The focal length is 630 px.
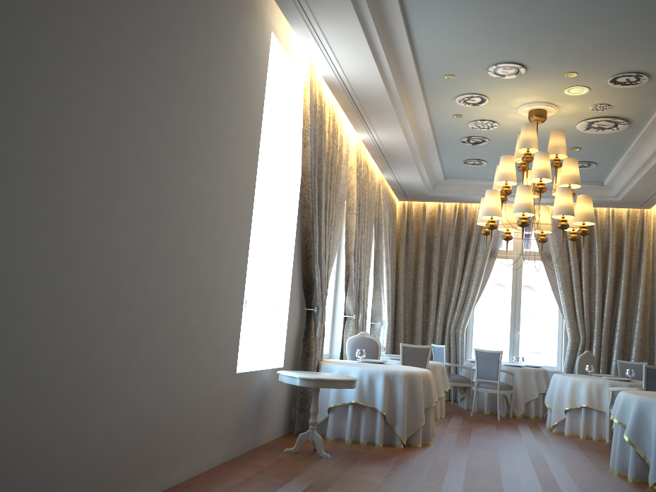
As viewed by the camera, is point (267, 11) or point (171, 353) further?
point (267, 11)

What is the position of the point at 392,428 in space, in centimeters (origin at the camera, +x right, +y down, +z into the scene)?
(73, 203, 702)

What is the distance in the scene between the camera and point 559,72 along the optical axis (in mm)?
7063

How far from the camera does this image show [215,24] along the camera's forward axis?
16.0ft

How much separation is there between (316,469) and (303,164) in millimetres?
3359

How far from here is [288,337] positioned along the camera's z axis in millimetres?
7113

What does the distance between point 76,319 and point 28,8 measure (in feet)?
5.23

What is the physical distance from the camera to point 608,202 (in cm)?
1201

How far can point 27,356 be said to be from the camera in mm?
3073

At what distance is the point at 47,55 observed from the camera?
3.09 meters

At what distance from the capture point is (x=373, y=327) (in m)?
12.1

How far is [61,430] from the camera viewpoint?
3.36 metres

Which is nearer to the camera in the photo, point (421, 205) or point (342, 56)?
point (342, 56)

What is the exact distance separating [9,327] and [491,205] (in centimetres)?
604

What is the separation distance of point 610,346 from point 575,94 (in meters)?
6.45

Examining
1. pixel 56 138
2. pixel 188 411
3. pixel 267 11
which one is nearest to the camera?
pixel 56 138

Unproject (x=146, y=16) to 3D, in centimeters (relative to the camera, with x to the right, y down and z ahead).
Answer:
(-114, -145, 393)

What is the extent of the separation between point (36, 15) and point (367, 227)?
7596 mm

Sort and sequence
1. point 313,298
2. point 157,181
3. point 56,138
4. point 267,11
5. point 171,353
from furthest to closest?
point 313,298 > point 267,11 > point 171,353 > point 157,181 > point 56,138

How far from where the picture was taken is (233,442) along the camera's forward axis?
569 centimetres

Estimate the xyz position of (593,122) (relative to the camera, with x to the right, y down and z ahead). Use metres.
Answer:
(3.61, -1.68, 8.48)

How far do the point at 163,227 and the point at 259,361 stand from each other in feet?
10.3

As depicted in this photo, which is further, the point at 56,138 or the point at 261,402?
the point at 261,402
